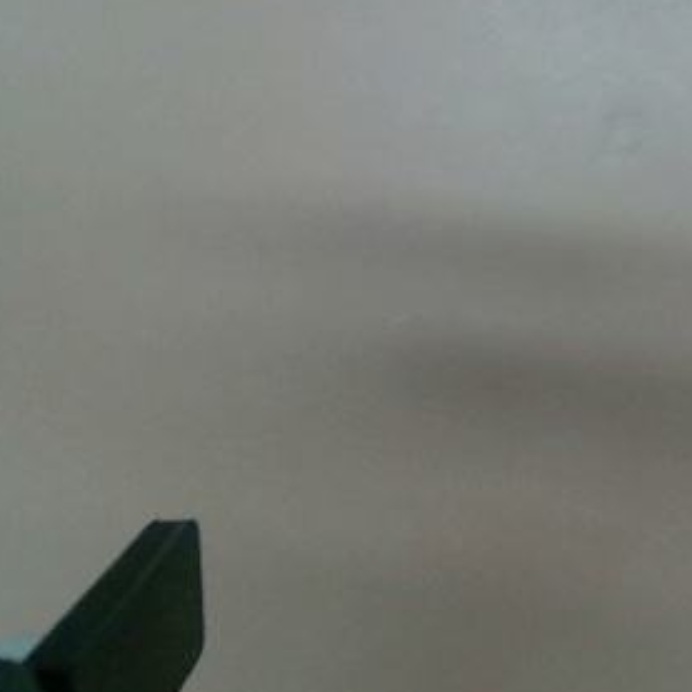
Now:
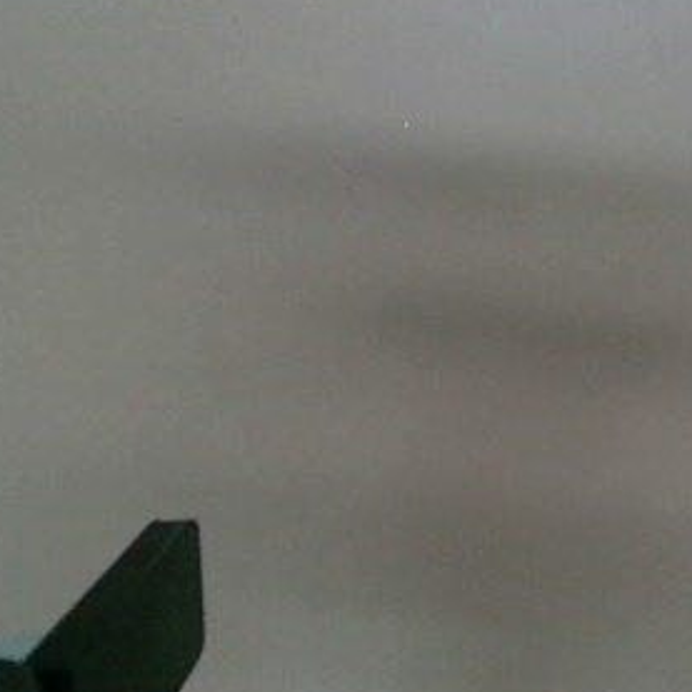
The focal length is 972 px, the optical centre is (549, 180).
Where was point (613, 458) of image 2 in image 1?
[590, 640]
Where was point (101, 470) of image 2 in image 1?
hidden
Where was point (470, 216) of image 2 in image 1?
[456, 396]
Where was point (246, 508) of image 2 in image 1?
[230, 673]
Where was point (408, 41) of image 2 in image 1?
[402, 230]
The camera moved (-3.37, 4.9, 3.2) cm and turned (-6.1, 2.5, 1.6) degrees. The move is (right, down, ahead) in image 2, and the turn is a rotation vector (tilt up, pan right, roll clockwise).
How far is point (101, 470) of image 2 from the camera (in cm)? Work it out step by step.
In image 1: hidden, so can't triangulate
Estimated depth ≈ 60.7 cm
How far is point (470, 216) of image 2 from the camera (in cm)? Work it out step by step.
In image 1: (456, 396)
Lens distortion: small
With the camera's turn undone = (456, 396) rotated by (6.1, -2.5, -1.6) degrees = (420, 293)
Shift in y = 293 − 216 = 77 px
Pixels from centre = 293 − 180 = 113 px
Depth = (focal length × move down − pixels from centre × move ahead) ÷ shift = (972 × 4.9 − 113 × 3.2) ÷ 77 = (4762.8 − 361.6) ÷ 77 = 4401.2 ÷ 77 = 57.2 cm
